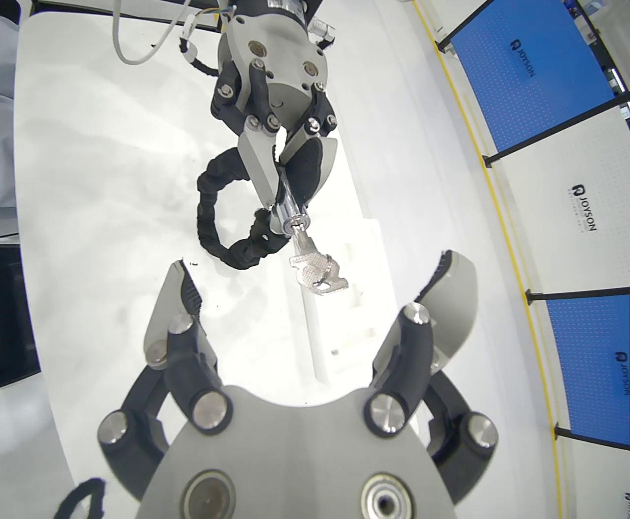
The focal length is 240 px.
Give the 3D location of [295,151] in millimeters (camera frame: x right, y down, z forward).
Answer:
(-9, -70, 168)

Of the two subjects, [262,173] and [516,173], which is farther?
[516,173]

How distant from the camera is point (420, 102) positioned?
202.5cm

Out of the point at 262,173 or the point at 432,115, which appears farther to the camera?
the point at 432,115

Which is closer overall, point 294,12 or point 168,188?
point 294,12

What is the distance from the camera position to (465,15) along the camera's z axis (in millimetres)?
2302

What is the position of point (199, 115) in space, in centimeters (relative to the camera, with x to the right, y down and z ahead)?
(-20.2, -24.9, 43.1)

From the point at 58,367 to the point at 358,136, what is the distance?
1673 millimetres

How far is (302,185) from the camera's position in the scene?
0.162 metres

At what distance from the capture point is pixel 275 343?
42.2 centimetres

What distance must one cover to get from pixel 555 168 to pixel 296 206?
3070 millimetres

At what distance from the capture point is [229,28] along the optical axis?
145 mm

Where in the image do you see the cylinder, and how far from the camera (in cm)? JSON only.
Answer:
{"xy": [291, 221], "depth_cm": 15.0}

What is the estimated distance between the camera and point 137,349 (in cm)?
32.7

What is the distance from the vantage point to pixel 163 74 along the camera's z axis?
0.412 m

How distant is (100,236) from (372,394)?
16.52 inches

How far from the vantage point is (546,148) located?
2036mm

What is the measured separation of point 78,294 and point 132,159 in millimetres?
217
